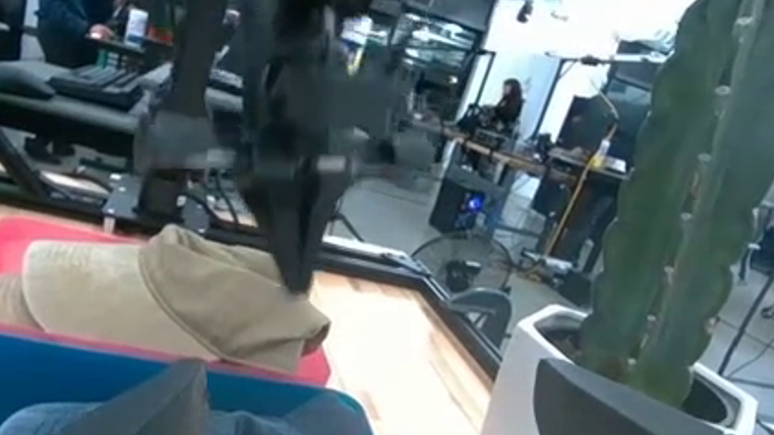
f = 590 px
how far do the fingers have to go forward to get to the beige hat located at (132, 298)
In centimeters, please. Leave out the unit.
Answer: 25.8
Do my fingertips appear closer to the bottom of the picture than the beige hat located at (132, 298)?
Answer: Yes.
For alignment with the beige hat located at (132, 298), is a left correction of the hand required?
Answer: Yes.
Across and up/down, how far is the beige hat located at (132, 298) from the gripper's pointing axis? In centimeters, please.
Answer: 13.4 to the left, then 8.9 down
